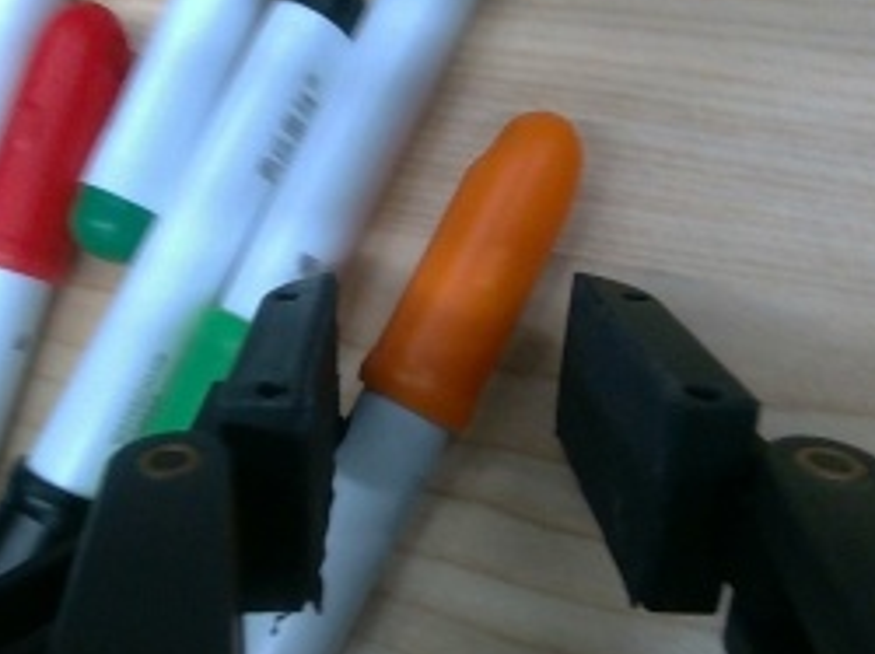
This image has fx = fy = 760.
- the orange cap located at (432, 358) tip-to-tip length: 4.8 cm
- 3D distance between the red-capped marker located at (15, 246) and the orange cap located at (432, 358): 6.8 cm
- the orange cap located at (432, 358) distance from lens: 10.4 cm
